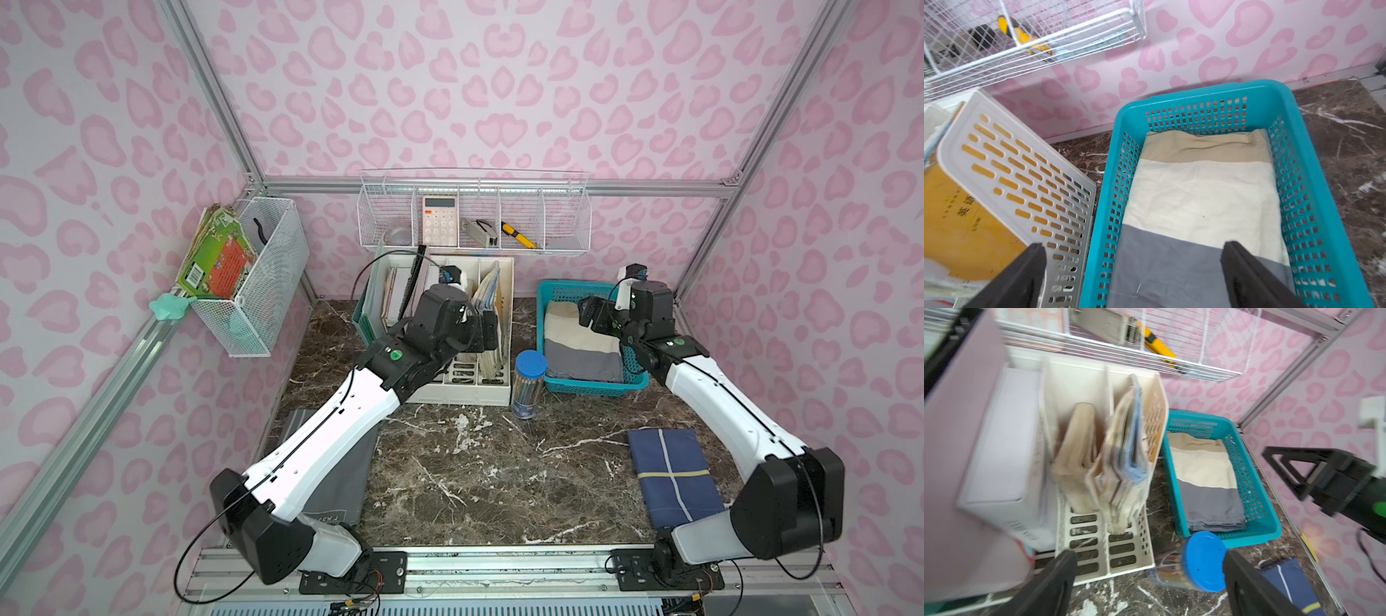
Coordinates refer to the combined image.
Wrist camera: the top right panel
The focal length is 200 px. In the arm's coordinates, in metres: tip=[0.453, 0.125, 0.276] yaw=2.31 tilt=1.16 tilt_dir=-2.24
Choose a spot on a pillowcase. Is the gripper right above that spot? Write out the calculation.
Pillowcase: pixel (1197, 202)
Where the gripper would land: (1190, 290)
Offset right in the picture: about 0.027 m
Offset up in the picture: about 0.095 m
Picture right, in the arm's axes = (cos(yaw), sin(yaw)) = (cos(2.31), sin(2.31)) = (-0.674, 0.739)
Picture up, in the arm's axes = (-sin(yaw), cos(yaw)) = (-0.739, -0.674)
Move = offset right * picture right + offset up * picture up = 0.027 * (-0.674, 0.739) + 0.095 * (-0.739, -0.674) = (-0.088, -0.044) m
Target = tip + move = (0.453, 0.125) + (-0.088, -0.044) = (0.365, 0.081) m
Distance to move = sqrt((-0.088)^2 + (-0.044)^2) = 0.098 m
Lined up (within 0.02 m)? 0.098 >= 0.02, so no
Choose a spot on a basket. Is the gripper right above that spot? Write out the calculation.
Basket: pixel (1204, 90)
Where the gripper would land: (1190, 290)
Offset right in the picture: about 0.072 m
Offset up in the picture: about 0.243 m
Picture right, in the arm's axes = (cos(yaw), sin(yaw)) = (cos(2.31), sin(2.31)) = (-0.674, 0.739)
Picture up, in the arm's axes = (-sin(yaw), cos(yaw)) = (-0.739, -0.674)
Move = offset right * picture right + offset up * picture up = 0.072 * (-0.674, 0.739) + 0.243 * (-0.739, -0.674) = (-0.228, -0.111) m
Target = tip + move = (0.453, 0.125) + (-0.228, -0.111) = (0.225, 0.014) m
Distance to move = sqrt((-0.228)^2 + (-0.111)^2) = 0.254 m
Lined up (within 0.02 m)? 0.254 >= 0.02, so no
